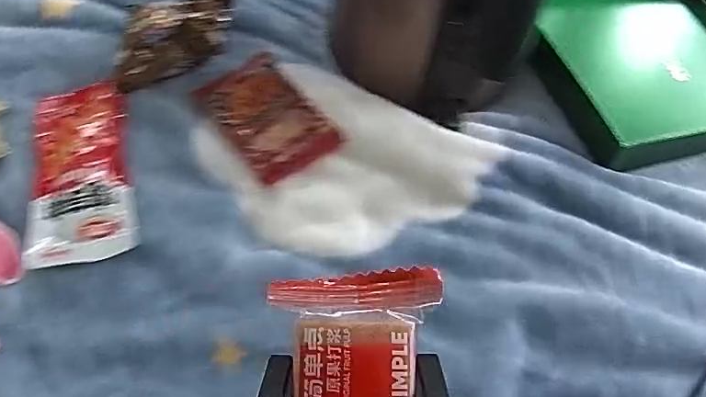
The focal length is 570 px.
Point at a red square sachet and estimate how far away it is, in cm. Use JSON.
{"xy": [269, 116], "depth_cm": 34.1}
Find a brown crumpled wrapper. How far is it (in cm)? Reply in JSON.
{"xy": [173, 37], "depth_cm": 33.9}
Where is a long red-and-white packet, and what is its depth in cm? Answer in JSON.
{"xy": [81, 178], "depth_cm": 31.5}
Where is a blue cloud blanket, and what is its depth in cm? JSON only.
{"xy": [529, 251], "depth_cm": 31.9}
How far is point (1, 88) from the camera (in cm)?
34.8
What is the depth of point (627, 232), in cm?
33.5
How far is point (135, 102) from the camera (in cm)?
34.9
